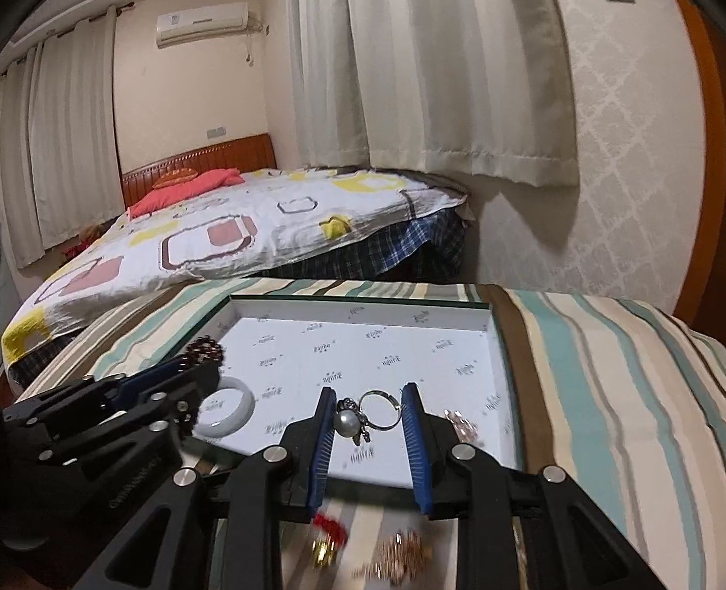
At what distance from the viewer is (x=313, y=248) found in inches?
29.37

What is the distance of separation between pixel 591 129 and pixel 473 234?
555 millimetres

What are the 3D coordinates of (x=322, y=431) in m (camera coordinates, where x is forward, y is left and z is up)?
(0.087, 0.013, -0.042)

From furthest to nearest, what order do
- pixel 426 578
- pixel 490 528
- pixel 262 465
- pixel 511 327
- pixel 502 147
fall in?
1. pixel 502 147
2. pixel 511 327
3. pixel 426 578
4. pixel 262 465
5. pixel 490 528

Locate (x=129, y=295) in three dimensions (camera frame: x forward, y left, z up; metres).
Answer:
(0.533, 0.522, 0.012)

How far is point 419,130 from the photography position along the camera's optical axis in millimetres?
853

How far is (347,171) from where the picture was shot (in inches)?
53.86

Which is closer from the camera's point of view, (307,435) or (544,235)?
(307,435)

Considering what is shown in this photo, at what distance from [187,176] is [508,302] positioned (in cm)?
231.2

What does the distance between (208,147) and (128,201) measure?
83.4 centimetres

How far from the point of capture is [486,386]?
248 millimetres

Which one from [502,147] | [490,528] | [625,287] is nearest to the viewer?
[490,528]

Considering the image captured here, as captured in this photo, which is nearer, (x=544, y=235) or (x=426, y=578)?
(x=426, y=578)

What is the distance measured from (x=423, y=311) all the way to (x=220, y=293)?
338mm

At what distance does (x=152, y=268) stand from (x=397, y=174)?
35.31 inches

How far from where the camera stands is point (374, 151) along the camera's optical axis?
3.861ft

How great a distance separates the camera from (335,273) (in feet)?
2.692

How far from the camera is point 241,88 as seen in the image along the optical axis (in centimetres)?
213.4

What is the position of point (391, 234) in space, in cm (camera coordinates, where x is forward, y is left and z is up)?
(86.9, -8.1, 17.5)

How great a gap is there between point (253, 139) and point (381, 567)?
2.904 meters

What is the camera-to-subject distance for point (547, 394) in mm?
225

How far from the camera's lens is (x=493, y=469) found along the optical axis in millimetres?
62

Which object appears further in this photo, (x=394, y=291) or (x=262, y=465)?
(x=394, y=291)
